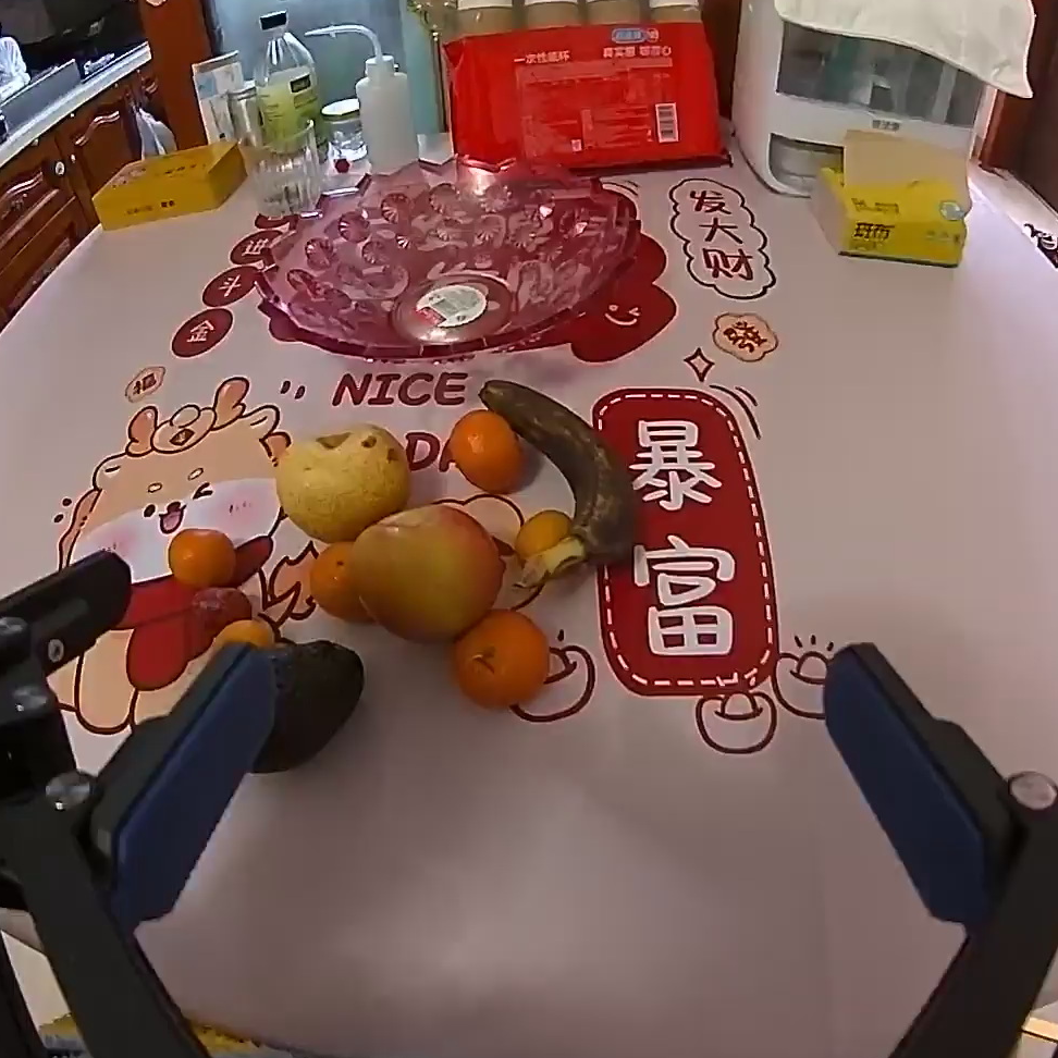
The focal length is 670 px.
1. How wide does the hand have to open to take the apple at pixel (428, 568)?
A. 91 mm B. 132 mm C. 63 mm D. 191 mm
C
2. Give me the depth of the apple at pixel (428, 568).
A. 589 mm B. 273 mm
B
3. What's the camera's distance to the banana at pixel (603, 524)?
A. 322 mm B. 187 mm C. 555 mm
A
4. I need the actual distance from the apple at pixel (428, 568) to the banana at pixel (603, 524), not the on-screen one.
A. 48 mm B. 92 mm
B
